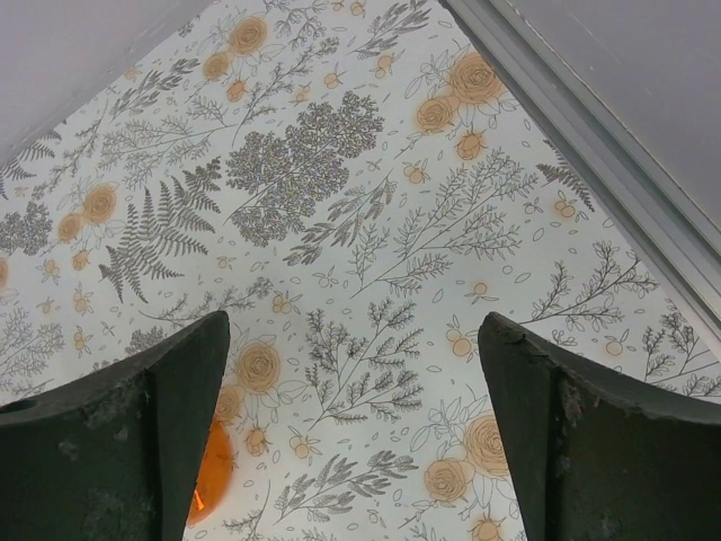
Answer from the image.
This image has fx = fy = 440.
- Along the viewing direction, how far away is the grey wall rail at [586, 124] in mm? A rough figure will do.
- 308 millimeters.
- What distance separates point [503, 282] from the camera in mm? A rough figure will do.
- 303 millimeters.
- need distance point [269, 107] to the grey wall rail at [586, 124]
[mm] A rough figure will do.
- 255 millimeters.
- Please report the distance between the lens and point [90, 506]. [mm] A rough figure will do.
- 73 millimeters.
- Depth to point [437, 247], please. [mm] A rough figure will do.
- 321 millimeters.
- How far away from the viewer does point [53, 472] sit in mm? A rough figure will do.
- 64 millimeters.
